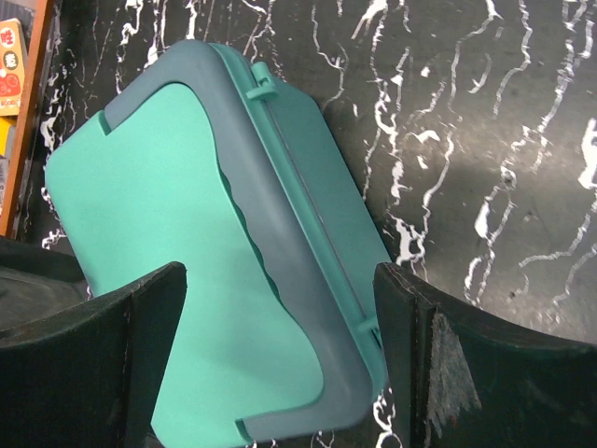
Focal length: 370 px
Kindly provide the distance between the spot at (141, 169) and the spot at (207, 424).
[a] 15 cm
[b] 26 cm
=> [a]
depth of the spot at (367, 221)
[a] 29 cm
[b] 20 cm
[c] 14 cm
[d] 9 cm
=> [a]
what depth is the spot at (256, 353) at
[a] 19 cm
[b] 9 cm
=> [a]
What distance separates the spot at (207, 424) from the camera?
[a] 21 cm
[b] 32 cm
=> [a]
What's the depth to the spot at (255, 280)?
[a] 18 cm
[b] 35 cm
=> [a]
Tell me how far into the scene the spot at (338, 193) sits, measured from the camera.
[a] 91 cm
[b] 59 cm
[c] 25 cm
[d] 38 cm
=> [c]
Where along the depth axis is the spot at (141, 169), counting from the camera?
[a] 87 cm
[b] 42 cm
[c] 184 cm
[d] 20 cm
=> [d]
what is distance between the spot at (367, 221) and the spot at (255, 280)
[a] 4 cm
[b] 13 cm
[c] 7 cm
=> [b]
